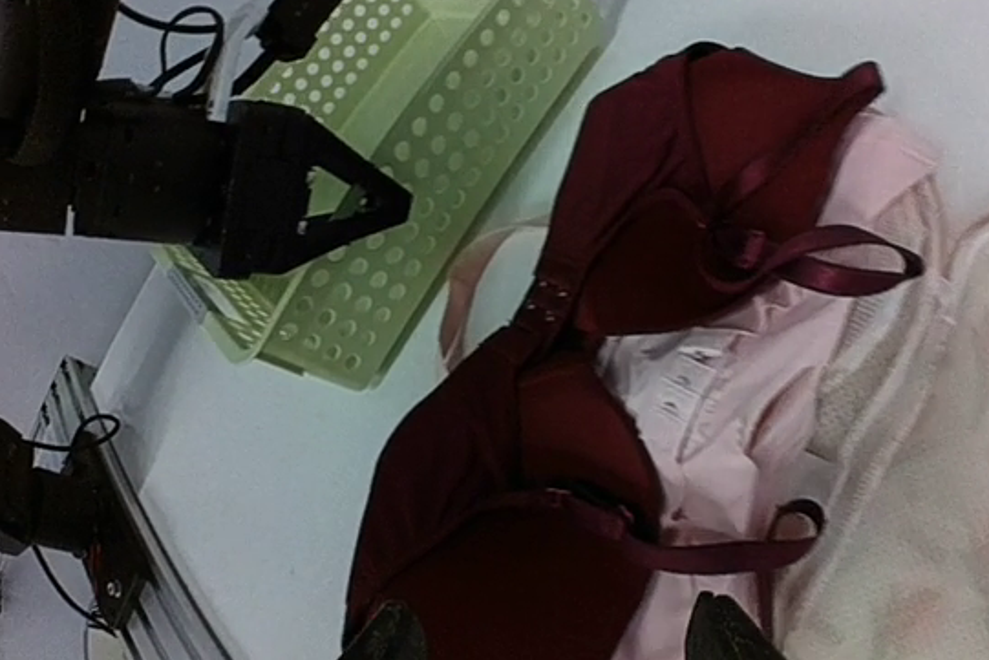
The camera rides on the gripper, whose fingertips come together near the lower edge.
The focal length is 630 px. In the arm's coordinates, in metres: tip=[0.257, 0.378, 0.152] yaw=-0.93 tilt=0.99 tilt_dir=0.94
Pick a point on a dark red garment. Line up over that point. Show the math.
Dark red garment: at (512, 527)
Going straight down, the gripper lands at: (727, 607)
Gap right in the picture ~ -0.071 m
Gap up in the picture ~ 0.035 m
Picture right, in the arm's axes = (cos(yaw), sin(yaw)) = (cos(-0.93), sin(-0.93)) = (0.598, -0.802)
Picture up, in the arm's axes = (-sin(yaw), cos(yaw)) = (0.802, 0.598)
Move = gap right * picture right + gap up * picture up = -0.071 * (0.598, -0.802) + 0.035 * (0.802, 0.598) = (-0.014, 0.078) m
Target = tip + move = (0.257, 0.378) + (-0.014, 0.078) = (0.243, 0.456) m
Length of the move = sqrt((-0.014)**2 + 0.078**2) = 0.079 m
Lined up to begin with (within 0.02 m)? 0.079 >= 0.02, so no
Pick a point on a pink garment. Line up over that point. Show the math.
Pink garment: at (719, 395)
Going straight down, the gripper lands at: (727, 607)
Gap right in the picture ~ 0.011 m
Gap up in the picture ~ 0.074 m
Picture right, in the arm's axes = (cos(yaw), sin(yaw)) = (cos(-0.93), sin(-0.93)) = (0.598, -0.802)
Picture up, in the arm's axes = (-sin(yaw), cos(yaw)) = (0.802, 0.598)
Move = gap right * picture right + gap up * picture up = 0.011 * (0.598, -0.802) + 0.074 * (0.802, 0.598) = (0.066, 0.035) m
Target = tip + move = (0.257, 0.378) + (0.066, 0.035) = (0.323, 0.413) m
Length of the move = sqrt(0.066**2 + 0.035**2) = 0.075 m
Lined up to begin with (within 0.02 m)? 0.075 >= 0.02, so no
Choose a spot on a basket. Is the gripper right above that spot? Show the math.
Basket: at (443, 64)
Going straight down, the gripper lands at: (727, 607)
Gap right in the picture ~ -0.087 m
Gap up in the picture ~ 0.242 m
Picture right, in the arm's axes = (cos(yaw), sin(yaw)) = (cos(-0.93), sin(-0.93)) = (0.598, -0.802)
Picture up, in the arm's axes = (-sin(yaw), cos(yaw)) = (0.802, 0.598)
Move = gap right * picture right + gap up * picture up = -0.087 * (0.598, -0.802) + 0.242 * (0.802, 0.598) = (0.142, 0.214) m
Target = tip + move = (0.257, 0.378) + (0.142, 0.214) = (0.399, 0.592) m
Length of the move = sqrt(0.142**2 + 0.214**2) = 0.257 m
Lined up (within 0.02 m)? 0.257 >= 0.02, so no
